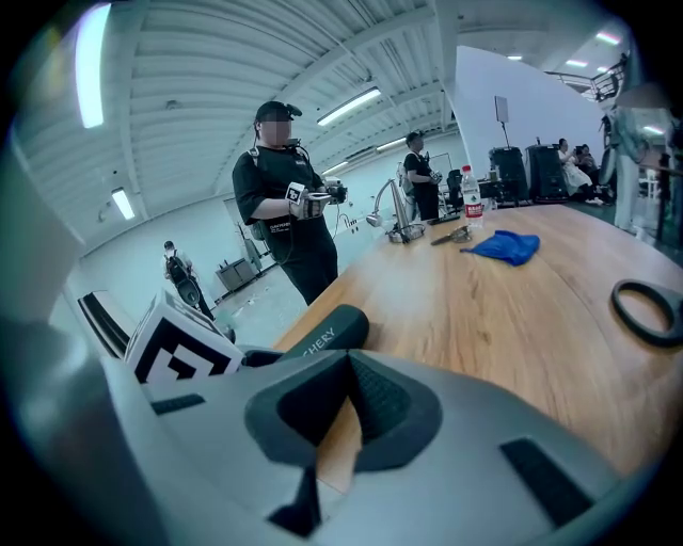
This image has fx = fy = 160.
Pixel 432,337: less than 14 cm from camera? Write 1 for yes and 0 for no. Answer: 0
Tell me the distance from the camera to pixel 365,410. Give it in centimeters. Round it. Answer: 8 cm.
I'd like the distance from the camera to pixel 212,223. Give it in centimeters. Round it. Answer: 351 cm.
Give the range difference of pixel 237,266 relative to pixel 344,259. Give it in centimeters. Round it. Answer: 56 cm.
what is distance between pixel 212,223 and pixel 344,259
Give it in centimeters. Round it. Answer: 366 cm.
Quick one: pixel 239,182 or pixel 430,334, which is farther out from the camera? Answer: Pixel 239,182.
how far pixel 239,182 from pixel 430,334
Give it in centimeters. Round it. Answer: 82 cm.
